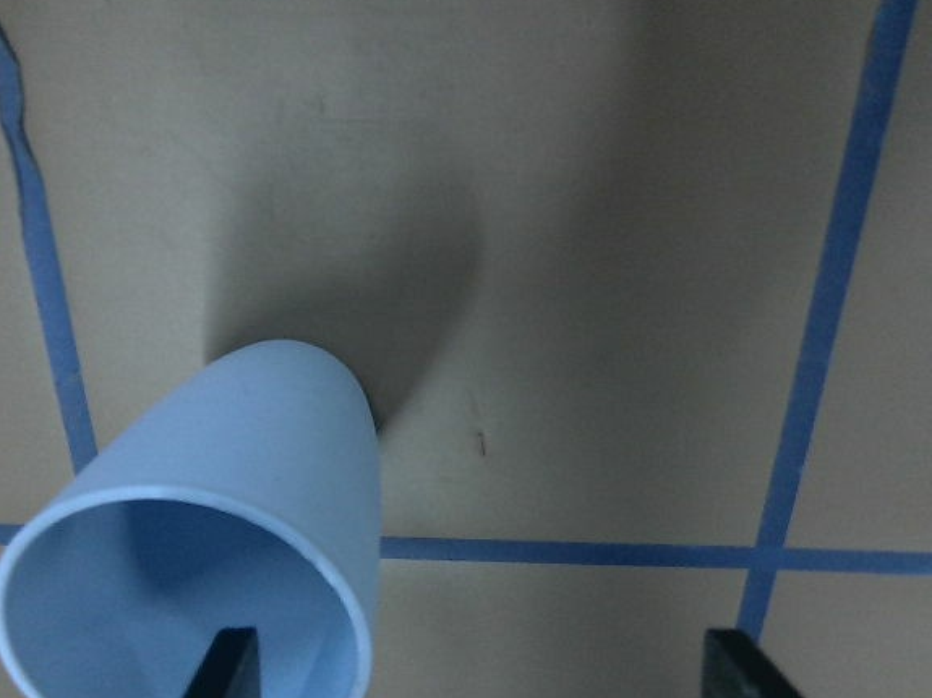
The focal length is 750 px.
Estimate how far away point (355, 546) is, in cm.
15.3
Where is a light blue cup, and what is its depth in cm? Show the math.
Position in the image: (230, 510)
Edge pixels: (23, 529), (378, 561)
Apparent size = √((378 − 23)² + (561 − 529)²) = 356 px
Actual size ≈ 7.0 cm
Depth = focal length × actual size ÷ apparent size = 750 × 7.0 ÷ 356 = 14.7 cm
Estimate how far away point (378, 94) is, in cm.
19.4
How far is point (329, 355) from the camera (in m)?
0.226
